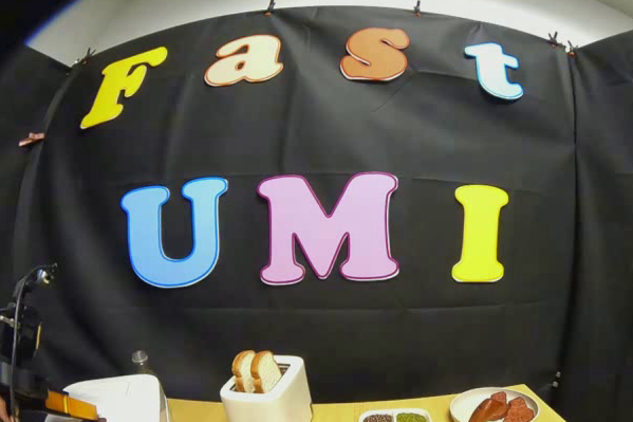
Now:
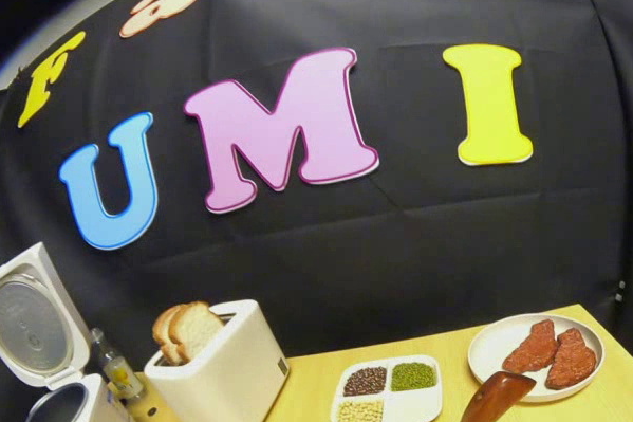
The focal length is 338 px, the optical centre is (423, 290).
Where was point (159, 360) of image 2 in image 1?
[232, 386]
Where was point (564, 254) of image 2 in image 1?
[515, 347]
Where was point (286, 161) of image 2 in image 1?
[332, 257]
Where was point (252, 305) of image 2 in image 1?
[299, 360]
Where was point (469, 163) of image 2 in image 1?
[458, 280]
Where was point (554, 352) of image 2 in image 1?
[506, 410]
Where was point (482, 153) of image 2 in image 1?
[468, 274]
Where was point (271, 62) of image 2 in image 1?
[334, 171]
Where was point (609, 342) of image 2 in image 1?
[546, 408]
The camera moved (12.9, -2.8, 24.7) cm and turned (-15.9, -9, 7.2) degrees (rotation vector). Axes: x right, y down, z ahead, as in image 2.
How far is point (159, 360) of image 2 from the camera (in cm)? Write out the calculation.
Match in image 1: (232, 386)
Lens distortion: too large to triangulate
Estimated depth ≈ 35.4 cm
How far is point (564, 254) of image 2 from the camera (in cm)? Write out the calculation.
Match in image 1: (515, 347)
Lens distortion: too large to triangulate
Estimated depth ≈ 71.8 cm
